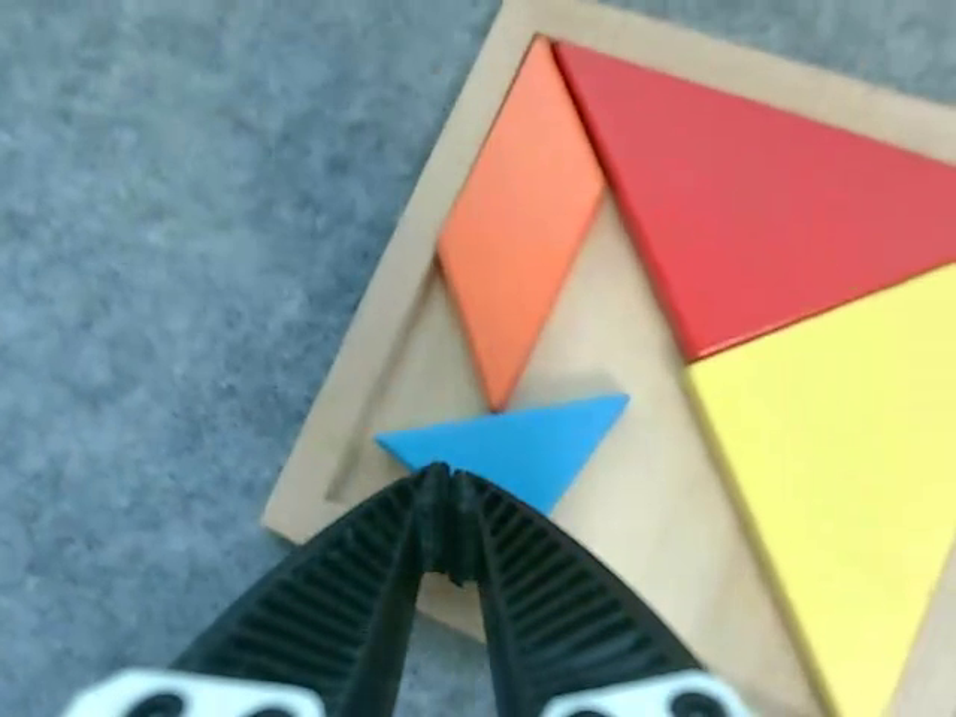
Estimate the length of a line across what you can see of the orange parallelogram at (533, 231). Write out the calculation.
Physical size ≈ 2.6 cm
Endpoints: (458, 196), (577, 252)
Size in the image = √((577 - 458)² + (252 - 196)²) = 132 px
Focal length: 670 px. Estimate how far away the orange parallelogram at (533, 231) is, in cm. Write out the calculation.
Depth = focal length · physical size / size in the image = 670 · 2.6 / 132 = 13.2 cm
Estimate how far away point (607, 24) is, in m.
0.132
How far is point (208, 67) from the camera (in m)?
0.156
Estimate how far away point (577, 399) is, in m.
0.129
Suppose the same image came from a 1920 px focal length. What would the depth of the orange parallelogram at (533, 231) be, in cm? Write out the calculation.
Depth = focal length · physical size / size in the image = 1920 · 2.6 / 132 = 37.8 cm
